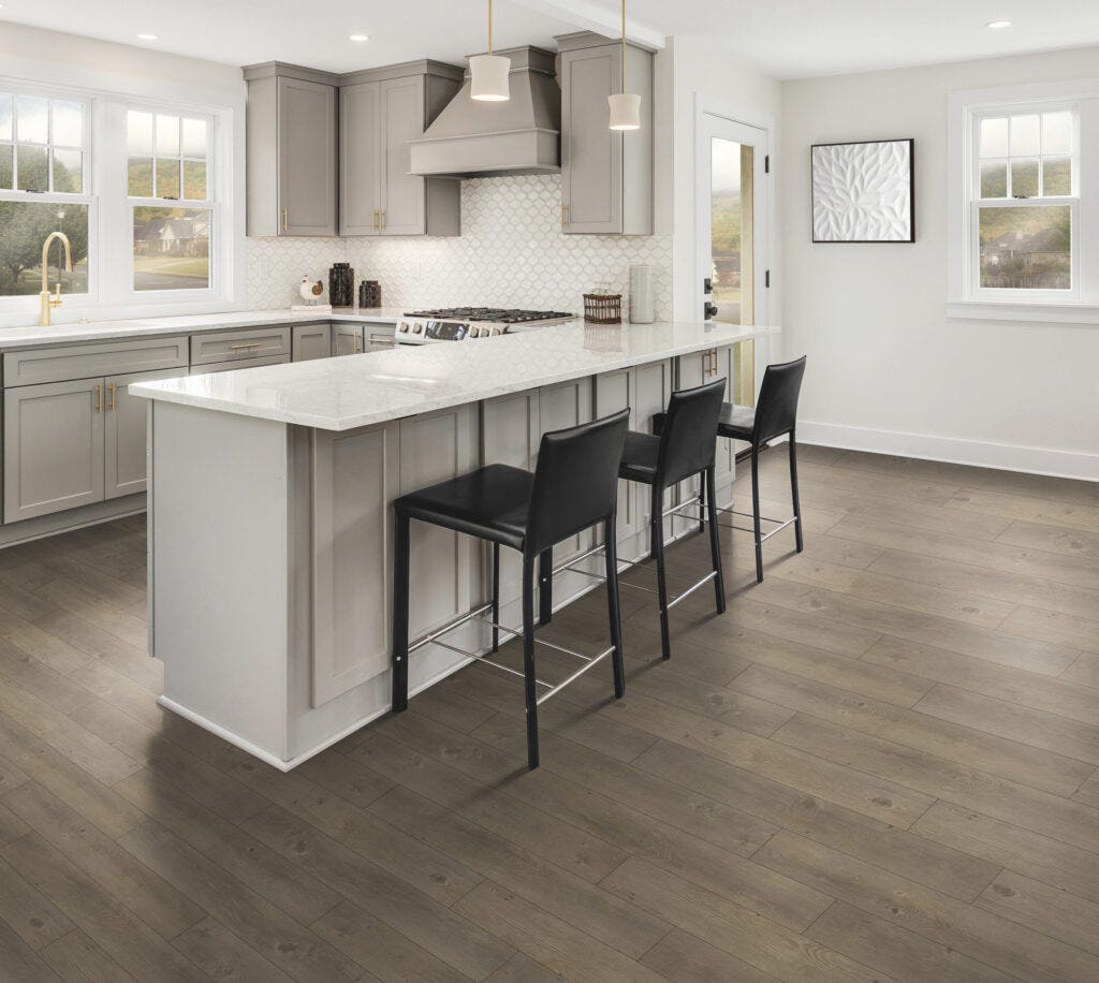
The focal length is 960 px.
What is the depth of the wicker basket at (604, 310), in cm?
510.5
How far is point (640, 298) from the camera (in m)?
5.129
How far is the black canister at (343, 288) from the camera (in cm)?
662.9
